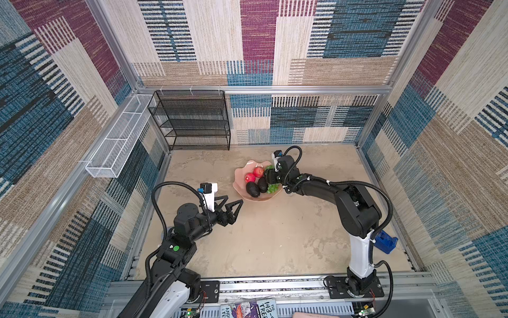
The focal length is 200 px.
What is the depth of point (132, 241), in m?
0.919
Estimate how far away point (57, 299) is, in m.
0.569
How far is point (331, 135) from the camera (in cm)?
123.1
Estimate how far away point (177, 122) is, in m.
1.130
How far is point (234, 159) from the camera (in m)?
1.171
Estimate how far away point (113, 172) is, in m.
0.646
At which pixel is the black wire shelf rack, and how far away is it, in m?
(186, 120), 1.124 m
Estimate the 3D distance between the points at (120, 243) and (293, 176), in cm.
76.6
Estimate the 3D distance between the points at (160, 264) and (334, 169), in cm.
94.7
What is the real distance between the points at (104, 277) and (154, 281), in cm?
43.9
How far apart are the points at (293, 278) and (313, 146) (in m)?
0.738
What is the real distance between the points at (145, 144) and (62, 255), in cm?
58.7
